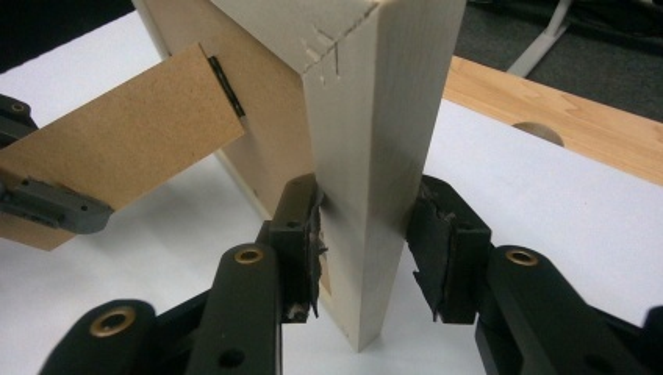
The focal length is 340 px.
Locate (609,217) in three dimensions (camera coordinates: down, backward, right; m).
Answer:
(0.022, -0.241, 0.198)

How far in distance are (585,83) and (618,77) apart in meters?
0.13

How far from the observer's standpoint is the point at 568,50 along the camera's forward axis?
4.479 ft

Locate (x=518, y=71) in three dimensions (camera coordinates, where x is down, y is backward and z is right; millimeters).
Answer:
(-435, -1265, 702)

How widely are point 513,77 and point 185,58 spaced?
342 mm

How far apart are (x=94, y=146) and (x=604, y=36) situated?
1860mm

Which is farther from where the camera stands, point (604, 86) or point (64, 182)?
point (604, 86)

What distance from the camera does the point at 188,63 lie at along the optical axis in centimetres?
17.3

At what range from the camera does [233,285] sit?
0.200ft

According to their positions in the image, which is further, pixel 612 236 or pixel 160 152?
pixel 612 236

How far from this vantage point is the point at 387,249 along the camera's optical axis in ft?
0.35

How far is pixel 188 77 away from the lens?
175 mm

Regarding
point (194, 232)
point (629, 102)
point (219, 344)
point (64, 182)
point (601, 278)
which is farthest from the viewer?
point (629, 102)

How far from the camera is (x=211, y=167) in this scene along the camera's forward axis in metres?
0.30

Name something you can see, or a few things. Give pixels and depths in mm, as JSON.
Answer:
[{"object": "stand", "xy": [125, 157], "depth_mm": 182}]

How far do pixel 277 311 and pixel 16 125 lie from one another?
21.4 centimetres

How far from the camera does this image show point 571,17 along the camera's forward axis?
140.0 centimetres

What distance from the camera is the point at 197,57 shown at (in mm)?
172
